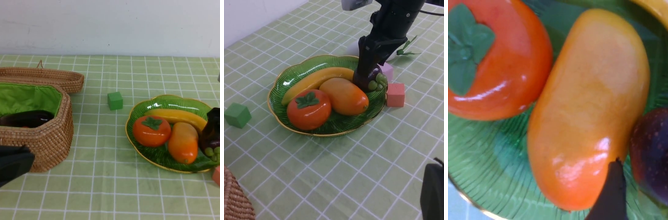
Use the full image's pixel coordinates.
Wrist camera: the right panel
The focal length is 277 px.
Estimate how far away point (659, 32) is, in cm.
18.7
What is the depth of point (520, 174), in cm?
21.8
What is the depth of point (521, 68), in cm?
14.8
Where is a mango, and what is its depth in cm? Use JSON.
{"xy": [586, 107], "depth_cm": 13.9}
